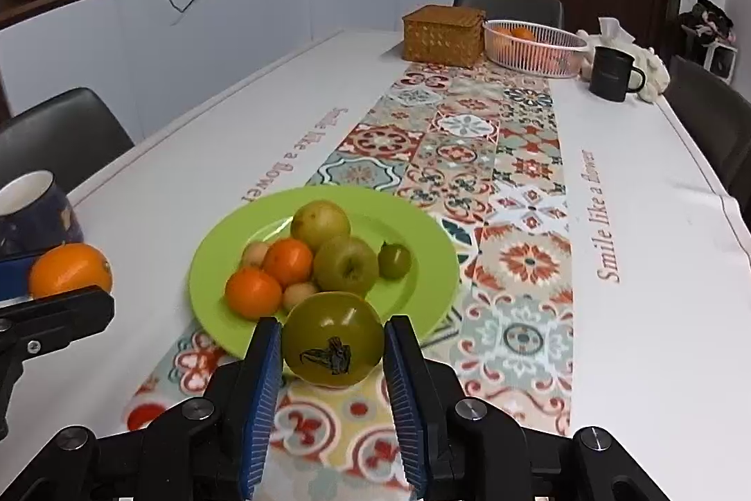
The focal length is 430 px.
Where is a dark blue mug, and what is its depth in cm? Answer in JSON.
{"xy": [32, 210], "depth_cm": 32.2}
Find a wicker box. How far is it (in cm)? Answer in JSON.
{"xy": [443, 35], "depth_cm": 81.5}
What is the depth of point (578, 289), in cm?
32.8
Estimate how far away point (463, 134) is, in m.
0.572
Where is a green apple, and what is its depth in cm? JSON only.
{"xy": [347, 267], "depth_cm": 30.6}
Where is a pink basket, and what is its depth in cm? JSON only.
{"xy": [555, 50], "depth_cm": 76.4}
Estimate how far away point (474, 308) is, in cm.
32.3
